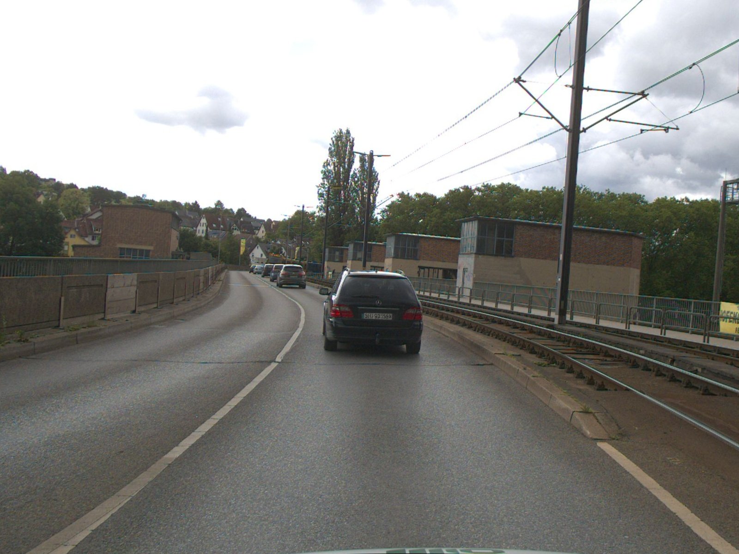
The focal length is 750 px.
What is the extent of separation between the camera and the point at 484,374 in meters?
11.1

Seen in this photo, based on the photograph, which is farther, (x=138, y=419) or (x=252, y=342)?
(x=252, y=342)

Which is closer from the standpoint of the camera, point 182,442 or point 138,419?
point 182,442

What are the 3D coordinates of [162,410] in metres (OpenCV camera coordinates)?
(-2.13, 1.32, 7.83)

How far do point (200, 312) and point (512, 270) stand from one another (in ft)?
114

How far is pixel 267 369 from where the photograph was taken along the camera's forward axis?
10922mm

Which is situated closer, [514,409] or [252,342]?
[514,409]

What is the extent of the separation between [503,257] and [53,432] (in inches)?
1856

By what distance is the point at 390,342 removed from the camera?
1267 cm

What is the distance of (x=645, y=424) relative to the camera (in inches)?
290

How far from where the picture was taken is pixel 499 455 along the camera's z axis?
20.9 ft

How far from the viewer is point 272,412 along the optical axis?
7.85m

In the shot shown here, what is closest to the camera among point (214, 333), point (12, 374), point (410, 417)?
point (410, 417)

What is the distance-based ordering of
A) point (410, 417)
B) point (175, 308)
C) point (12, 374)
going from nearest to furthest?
point (410, 417)
point (12, 374)
point (175, 308)

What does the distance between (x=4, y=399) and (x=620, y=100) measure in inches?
778

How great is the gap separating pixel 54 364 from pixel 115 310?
5672mm

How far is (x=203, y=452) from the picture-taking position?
20.5ft

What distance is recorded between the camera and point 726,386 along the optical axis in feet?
33.0

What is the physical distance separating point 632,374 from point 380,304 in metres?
4.22

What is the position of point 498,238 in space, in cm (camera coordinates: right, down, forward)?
(977, -277, 5608)

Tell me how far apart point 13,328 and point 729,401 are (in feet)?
34.2

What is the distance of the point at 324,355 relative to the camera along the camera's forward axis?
41.7 feet

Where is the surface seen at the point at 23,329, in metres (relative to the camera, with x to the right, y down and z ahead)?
(-5.39, 0.78, 11.94)
